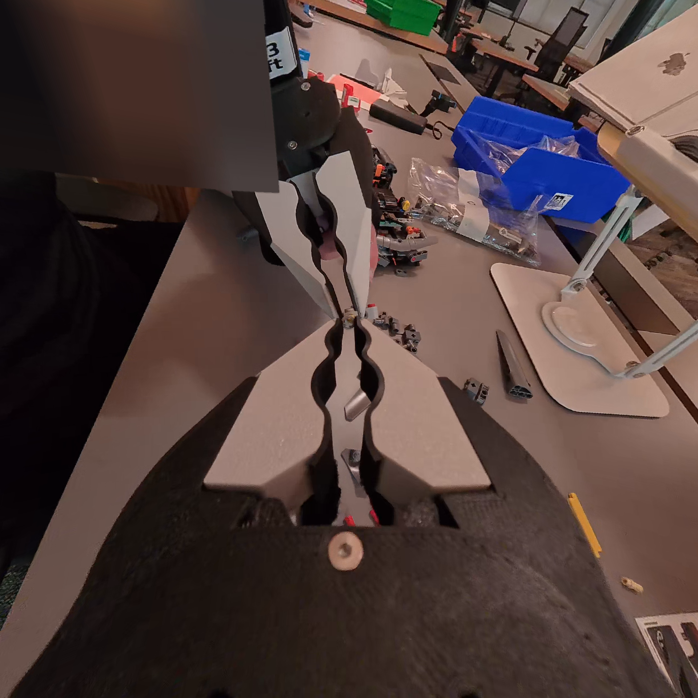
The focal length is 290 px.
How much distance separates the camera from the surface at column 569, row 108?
The depth is 0.847 meters.
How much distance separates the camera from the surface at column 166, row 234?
The depth is 0.460 meters.
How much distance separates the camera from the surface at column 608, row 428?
The depth is 0.297 meters.
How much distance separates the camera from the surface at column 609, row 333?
The depth is 0.384 meters.
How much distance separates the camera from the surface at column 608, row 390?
The depth is 0.324 meters.
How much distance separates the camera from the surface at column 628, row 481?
The depth is 0.265 meters.
